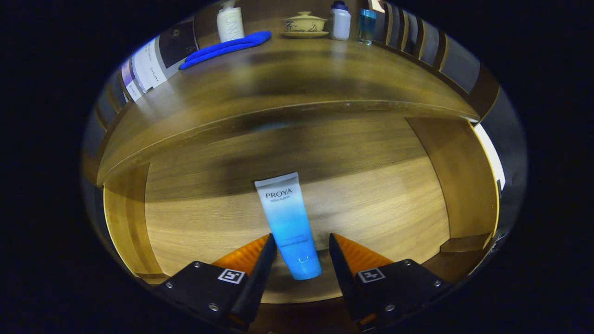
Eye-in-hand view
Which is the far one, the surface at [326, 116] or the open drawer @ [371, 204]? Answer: The more distant is the open drawer @ [371, 204].
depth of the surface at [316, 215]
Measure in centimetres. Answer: Its depth is about 15.1 centimetres.
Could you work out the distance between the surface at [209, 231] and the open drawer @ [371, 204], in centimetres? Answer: approx 18.8 centimetres
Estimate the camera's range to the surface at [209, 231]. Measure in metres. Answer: The camera is 0.140 metres from the surface at [209, 231].
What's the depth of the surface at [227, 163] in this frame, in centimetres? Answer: The camera is 17.0 centimetres from the surface at [227, 163].
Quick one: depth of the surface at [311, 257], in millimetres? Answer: Its depth is about 118 millimetres.
